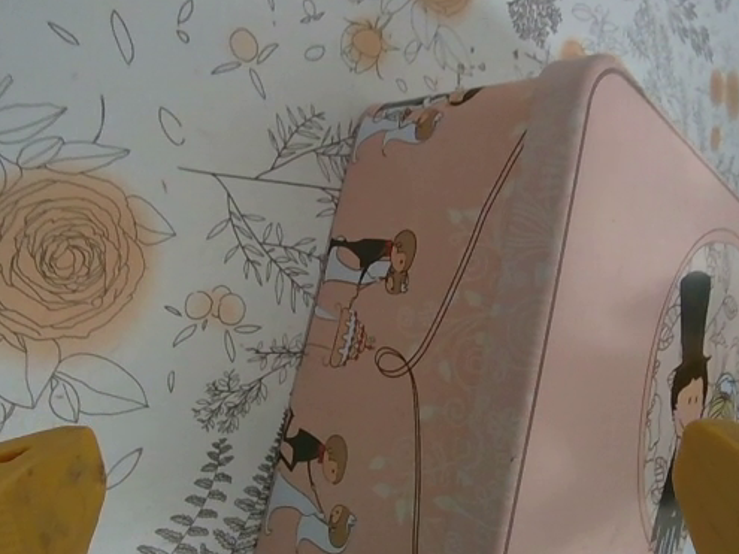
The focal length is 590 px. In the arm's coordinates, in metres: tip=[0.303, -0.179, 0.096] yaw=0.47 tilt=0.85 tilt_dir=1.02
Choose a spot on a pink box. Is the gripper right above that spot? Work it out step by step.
Pink box: at (487, 420)
Where the gripper would land: (158, 358)
Error right in the picture ≈ 0.044 m
Error up in the picture ≈ -0.010 m
Picture right, in the arm's axes = (cos(yaw), sin(yaw)) = (cos(0.47), sin(0.47)) = (0.892, 0.453)
Picture up, in the arm's axes = (-sin(yaw), cos(yaw)) = (-0.453, 0.892)
Move = error right · picture right + error up · picture up = 0.044 · (0.892, 0.453) + (-0.010) · (-0.453, 0.892) = (0.044, 0.011) m
New position = tip + move = (0.303, -0.179) + (0.044, 0.011) = (0.347, -0.168) m
Distance to move = √(0.044² + 0.011²) = 0.045 m
Lined up (within 0.02 m)? 0.045 ≥ 0.02, so no
